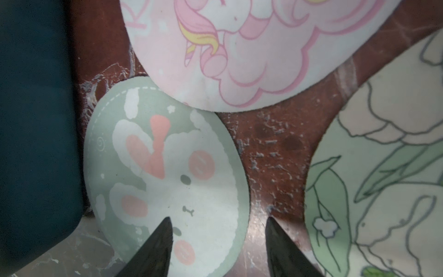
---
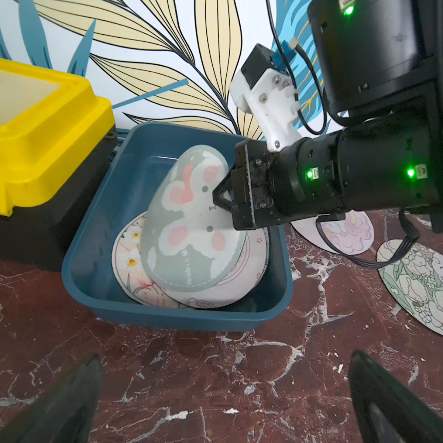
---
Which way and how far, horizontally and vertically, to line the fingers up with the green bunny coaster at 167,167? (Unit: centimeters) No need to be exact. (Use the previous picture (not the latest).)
4 centimeters to the left; 1 centimeter up
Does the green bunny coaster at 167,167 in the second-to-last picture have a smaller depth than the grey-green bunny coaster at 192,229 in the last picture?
Yes
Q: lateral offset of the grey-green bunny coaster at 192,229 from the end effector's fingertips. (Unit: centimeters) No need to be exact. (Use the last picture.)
4 centimeters to the left
